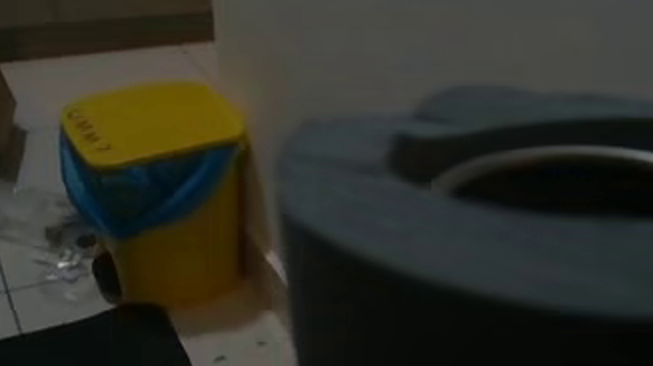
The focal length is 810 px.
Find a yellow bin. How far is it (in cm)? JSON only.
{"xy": [148, 157], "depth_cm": 101.9}
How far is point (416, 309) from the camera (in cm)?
8.0
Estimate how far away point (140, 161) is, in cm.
101.5
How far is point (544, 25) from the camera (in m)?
0.544
